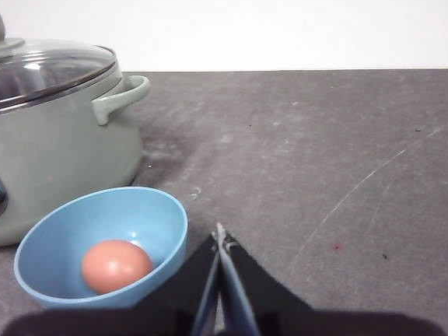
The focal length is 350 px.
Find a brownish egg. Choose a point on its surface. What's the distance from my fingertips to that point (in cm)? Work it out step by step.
Where the fingertips would meet: at (220, 241), depth ≈ 13.4 cm
Brownish egg: at (117, 265), depth ≈ 25.6 cm
Ahead = object depth - fingertip depth = 25.6 - 13.4 = 12.2 cm
Right of the fingertips ≈ -7.5 cm
Down from the fingertips ≈ 4.1 cm
Distance = sqrt(ahead^2 + right^2 + down^2) = sqrt(12.2^2 + (-7.5)^2 + 4.1^2) = 14.9 cm
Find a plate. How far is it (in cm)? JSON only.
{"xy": [152, 213], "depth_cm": 30.1}
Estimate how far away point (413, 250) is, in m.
0.288
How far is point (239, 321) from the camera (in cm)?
9.0
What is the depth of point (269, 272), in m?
0.282
